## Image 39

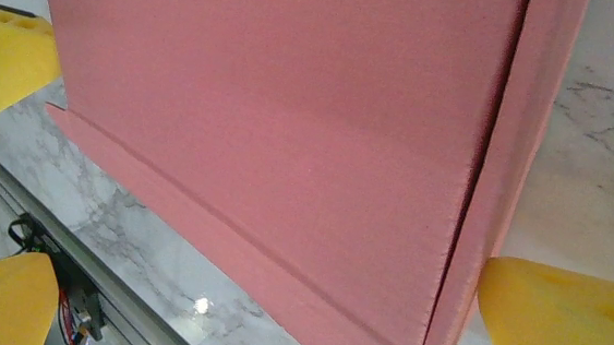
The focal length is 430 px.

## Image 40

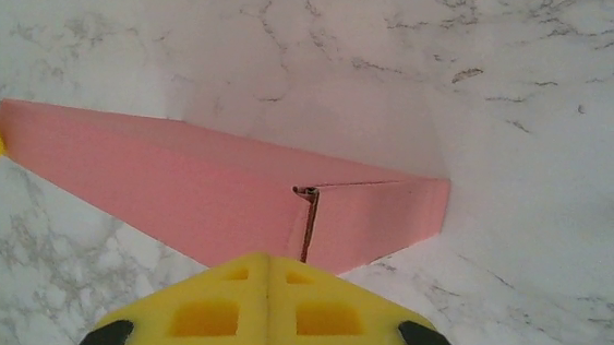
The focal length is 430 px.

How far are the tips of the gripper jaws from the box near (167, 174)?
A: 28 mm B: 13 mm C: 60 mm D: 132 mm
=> C
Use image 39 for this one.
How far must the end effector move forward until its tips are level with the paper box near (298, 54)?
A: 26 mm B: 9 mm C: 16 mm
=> A
